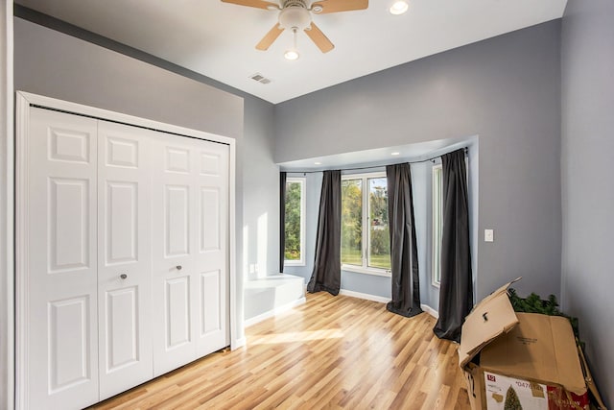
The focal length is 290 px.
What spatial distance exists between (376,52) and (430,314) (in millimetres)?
3321

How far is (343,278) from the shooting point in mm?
4895

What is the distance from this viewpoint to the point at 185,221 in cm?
262

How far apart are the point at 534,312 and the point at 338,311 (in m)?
2.45

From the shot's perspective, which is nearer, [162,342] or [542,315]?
[542,315]

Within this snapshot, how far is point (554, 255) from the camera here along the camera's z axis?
248cm

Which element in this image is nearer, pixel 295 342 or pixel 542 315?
pixel 542 315

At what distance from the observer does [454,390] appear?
2299 millimetres

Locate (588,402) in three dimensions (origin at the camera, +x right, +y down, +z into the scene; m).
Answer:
(1.37, 0.96, 1.41)

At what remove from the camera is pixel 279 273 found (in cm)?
479

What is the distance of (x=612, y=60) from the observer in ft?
4.76

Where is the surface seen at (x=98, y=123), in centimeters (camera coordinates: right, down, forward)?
(-152, -60, 212)

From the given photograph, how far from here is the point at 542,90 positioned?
8.30 ft

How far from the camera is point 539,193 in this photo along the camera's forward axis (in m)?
2.54

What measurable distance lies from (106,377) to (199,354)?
75 centimetres

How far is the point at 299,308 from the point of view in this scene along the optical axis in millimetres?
4207

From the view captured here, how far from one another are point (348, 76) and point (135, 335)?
3507 millimetres

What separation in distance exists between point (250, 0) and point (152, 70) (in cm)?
103

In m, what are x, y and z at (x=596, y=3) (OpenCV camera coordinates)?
(1.66, -1.16, 1.67)

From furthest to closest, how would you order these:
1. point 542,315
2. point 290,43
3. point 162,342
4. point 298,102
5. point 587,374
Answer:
point 298,102, point 290,43, point 162,342, point 542,315, point 587,374

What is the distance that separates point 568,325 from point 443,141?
1.98 metres

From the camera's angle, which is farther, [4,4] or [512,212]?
[512,212]

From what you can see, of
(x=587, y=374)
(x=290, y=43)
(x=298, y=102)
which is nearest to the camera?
(x=587, y=374)
